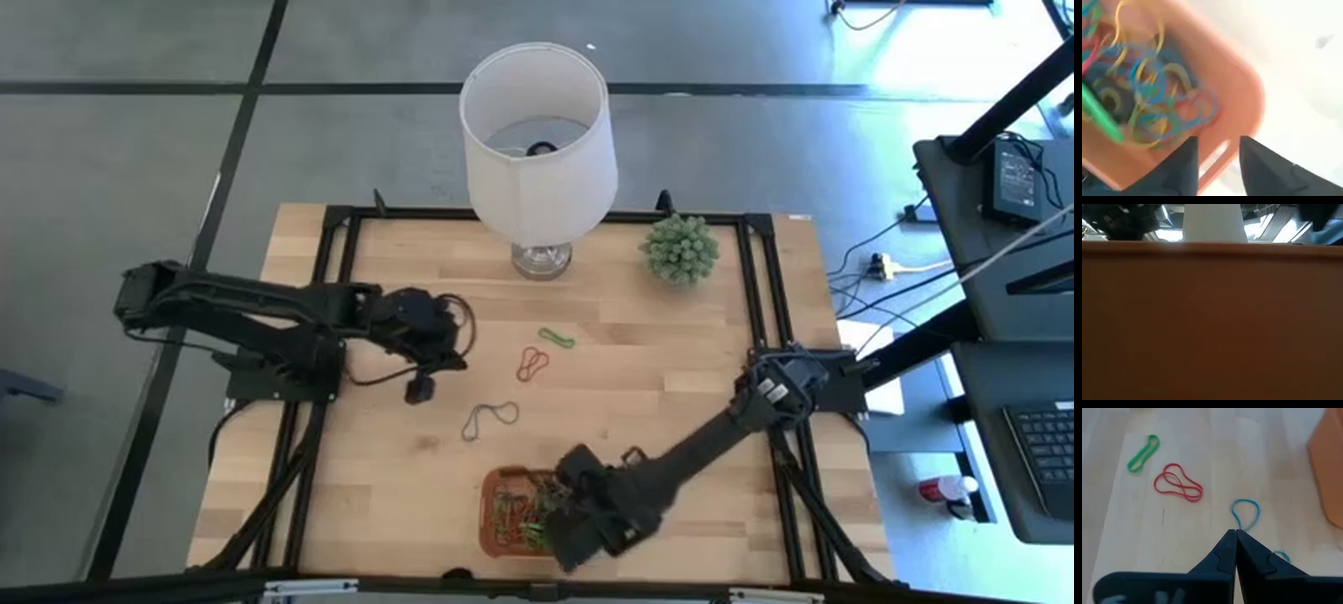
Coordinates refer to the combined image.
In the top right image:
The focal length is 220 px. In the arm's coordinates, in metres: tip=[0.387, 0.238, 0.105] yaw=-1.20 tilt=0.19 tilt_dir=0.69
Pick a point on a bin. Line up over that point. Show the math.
Bin: pixel (1241, 91)
Going straight down, the gripper lands at: (1210, 112)
Gap right in the image ≈ 0.022 m
Gap up in the image ≈ 0.024 m
Image right, in the arm's axes = (cos(yaw), sin(yaw)) = (cos(-1.20), sin(-1.20)) = (0.362, -0.932)
Image up, in the arm's axes = (-sin(yaw), cos(yaw)) = (0.932, 0.362)
Move = gap right * image right + gap up * image up = 0.022 * (0.362, -0.932) + 0.024 * (0.932, 0.362) = (0.030, -0.012) m
New position = tip + move = (0.387, 0.238) + (0.030, -0.012) = (0.417, 0.226) m
Distance to move = sqrt(0.030^2 + (-0.012)^2) = 0.032 m
Lined up to begin with (within 0.02 m)? 0.032 >= 0.02, so no
